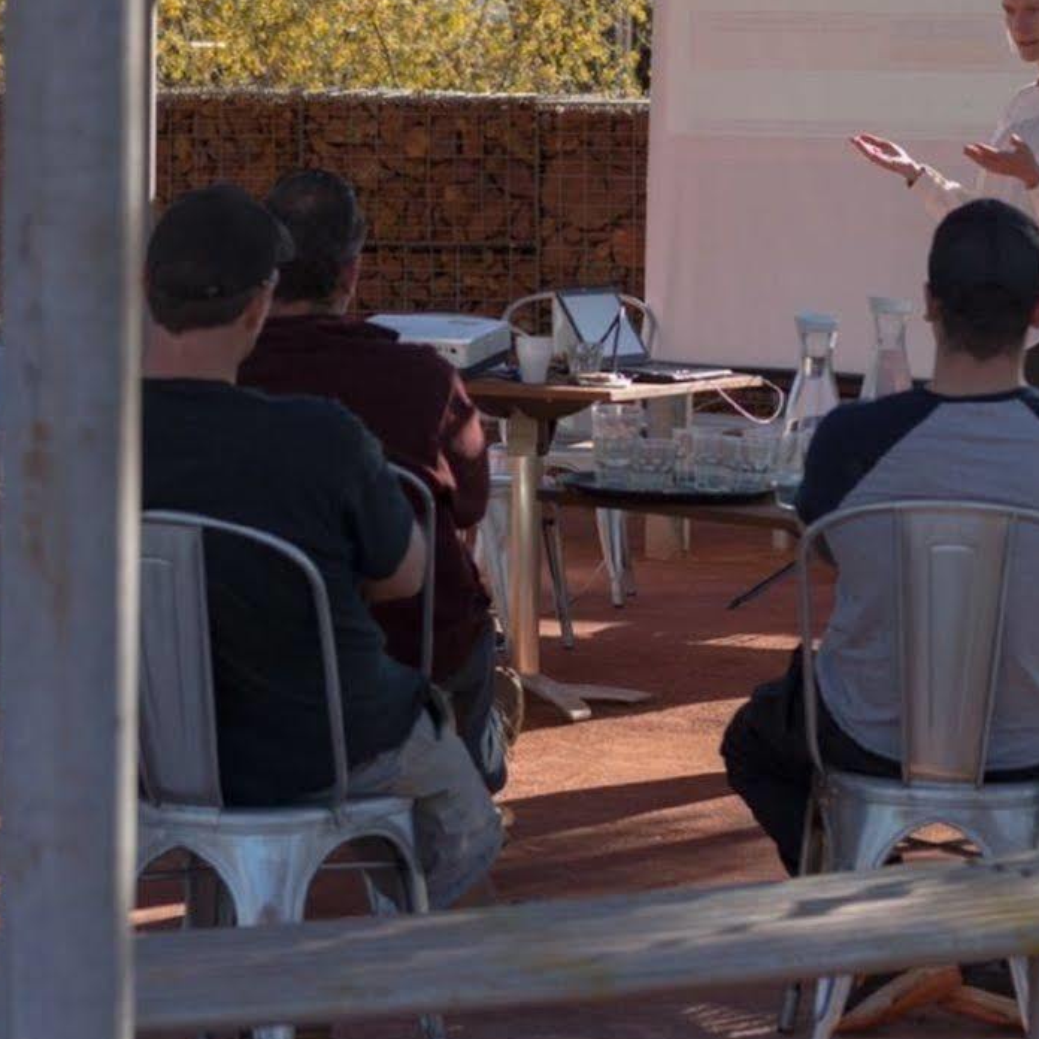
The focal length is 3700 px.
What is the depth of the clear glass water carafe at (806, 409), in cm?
618.8
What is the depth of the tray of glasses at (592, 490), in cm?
567.6
